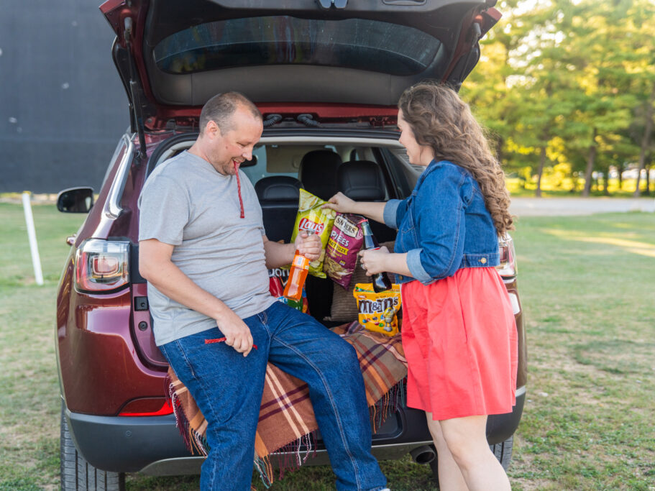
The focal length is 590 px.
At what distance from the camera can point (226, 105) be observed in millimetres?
2072

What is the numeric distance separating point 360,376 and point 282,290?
0.69 m

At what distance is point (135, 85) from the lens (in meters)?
2.40

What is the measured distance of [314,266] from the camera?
2.55 metres

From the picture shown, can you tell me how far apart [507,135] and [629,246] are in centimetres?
2147

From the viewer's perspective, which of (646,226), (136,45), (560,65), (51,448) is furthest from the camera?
(560,65)

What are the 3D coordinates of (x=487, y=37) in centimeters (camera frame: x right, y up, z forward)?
(789, 1031, 2931)

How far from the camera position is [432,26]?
2.31 m

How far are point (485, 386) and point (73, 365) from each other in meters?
1.33

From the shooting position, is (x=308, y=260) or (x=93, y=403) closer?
(x=93, y=403)

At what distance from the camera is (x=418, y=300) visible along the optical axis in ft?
6.40

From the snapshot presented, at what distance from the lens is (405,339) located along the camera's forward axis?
2.02 m

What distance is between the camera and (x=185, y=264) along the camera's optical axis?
2027 millimetres

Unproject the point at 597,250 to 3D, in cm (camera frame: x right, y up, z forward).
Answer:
(474, -9, 1038)

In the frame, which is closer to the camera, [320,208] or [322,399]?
[322,399]

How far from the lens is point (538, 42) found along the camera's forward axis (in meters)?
30.7

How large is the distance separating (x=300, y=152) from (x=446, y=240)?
6.52 feet

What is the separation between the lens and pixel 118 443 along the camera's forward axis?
1.88 meters

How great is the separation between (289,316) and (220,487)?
0.67m

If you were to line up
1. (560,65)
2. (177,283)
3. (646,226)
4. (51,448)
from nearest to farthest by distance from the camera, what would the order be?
1. (177,283)
2. (51,448)
3. (646,226)
4. (560,65)

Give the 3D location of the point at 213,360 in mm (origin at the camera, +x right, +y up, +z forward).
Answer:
(-372, -374, 1937)

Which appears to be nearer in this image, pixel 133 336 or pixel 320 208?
pixel 133 336

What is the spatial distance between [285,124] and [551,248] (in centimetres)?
901
